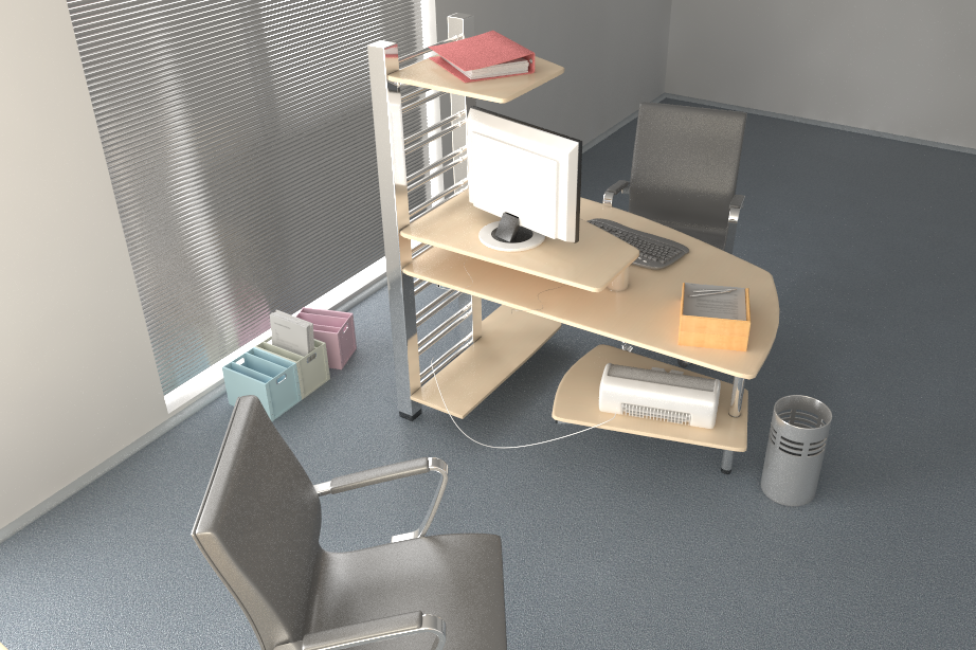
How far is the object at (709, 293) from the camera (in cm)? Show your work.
Endpoints: (689, 295), (735, 291)
Actual size: about 15.9 cm
Size in the image = sqrt((735 - 689)^2 + (295 - 291)^2) = 46 px
Focal length: about 940 px
Distance from the camera = focal length * actual size / size in the image = 940 * 15.9 / 46 = 324.9 cm
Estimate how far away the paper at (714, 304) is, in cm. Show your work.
Endpoints: (682, 299), (746, 304)
Actual size: about 22.0 cm
Size in the image = sqrt((746 - 682)^2 + (304 - 299)^2) = 64 px
Distance from the camera = focal length * actual size / size in the image = 940 * 22.0 / 64 = 323.1 cm
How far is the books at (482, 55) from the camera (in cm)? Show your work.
Endpoints: (437, 62), (529, 50)
Actual size: about 32.4 cm
Size in the image = sqrt((529 - 437)^2 + (62 - 50)^2) = 93 px
Distance from the camera = focal length * actual size / size in the image = 940 * 32.4 / 93 = 327.5 cm
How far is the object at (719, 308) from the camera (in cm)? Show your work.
Endpoints: (679, 317), (750, 317)
Actual size: about 24.2 cm
Size in the image = 750 - 679 = 71 px
Distance from the camera = focal length * actual size / size in the image = 940 * 24.2 / 71 = 320.4 cm
